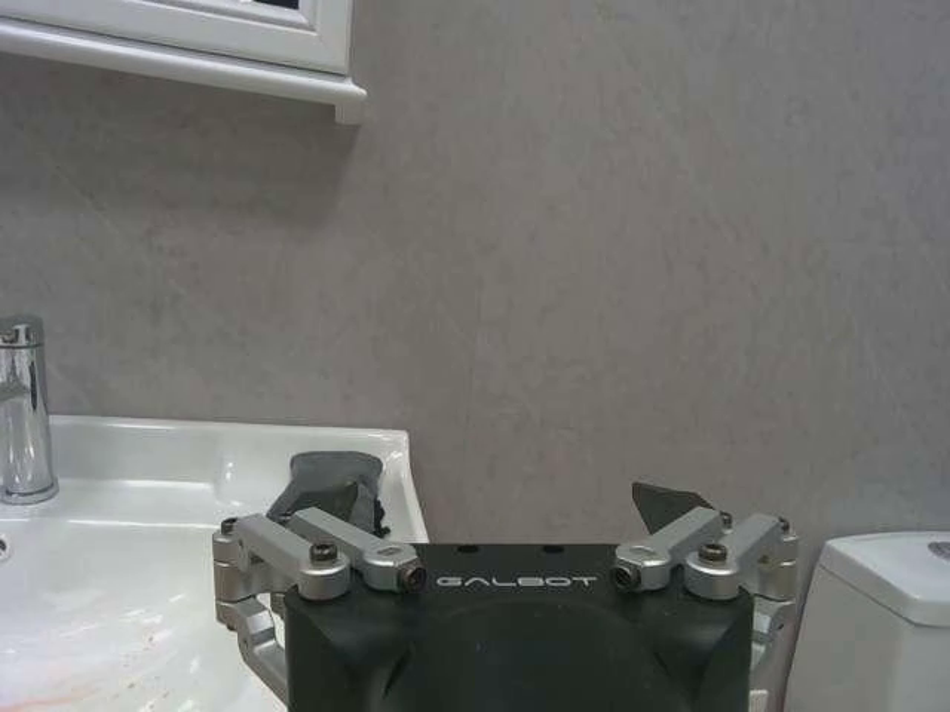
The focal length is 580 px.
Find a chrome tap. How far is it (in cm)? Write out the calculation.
Pixel: (24, 419)
Edge pixels: (28, 316), (28, 503)
Size in pixels = 503 − 316 = 187 px
Actual size ≈ 19.2 cm
Distance from the camera = focal length × actual size / size in pixels = 580 × 19.2 / 187 = 59.6 cm
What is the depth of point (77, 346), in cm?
63.6
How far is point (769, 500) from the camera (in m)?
0.87
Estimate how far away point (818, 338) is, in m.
0.83
